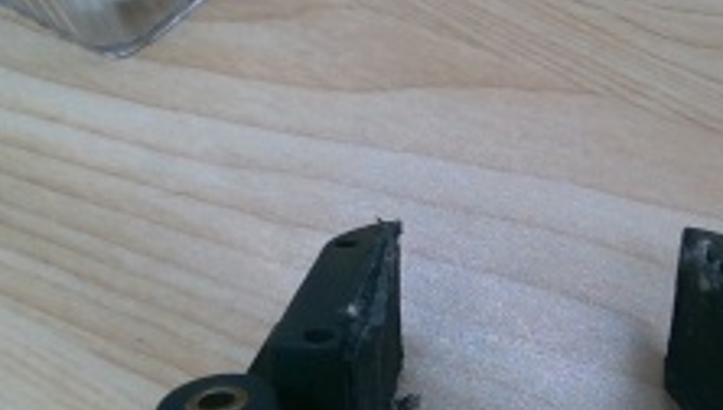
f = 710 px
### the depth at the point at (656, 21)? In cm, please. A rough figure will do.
The depth is 14 cm.

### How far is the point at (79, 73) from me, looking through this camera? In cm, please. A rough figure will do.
About 15 cm.

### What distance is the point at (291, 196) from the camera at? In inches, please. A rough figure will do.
It's 5 in away.

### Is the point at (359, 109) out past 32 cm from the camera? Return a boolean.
false

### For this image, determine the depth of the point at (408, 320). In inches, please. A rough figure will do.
It's roughly 4 in from the lens.

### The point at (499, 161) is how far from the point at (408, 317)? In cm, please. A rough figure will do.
Roughly 3 cm in a straight line.

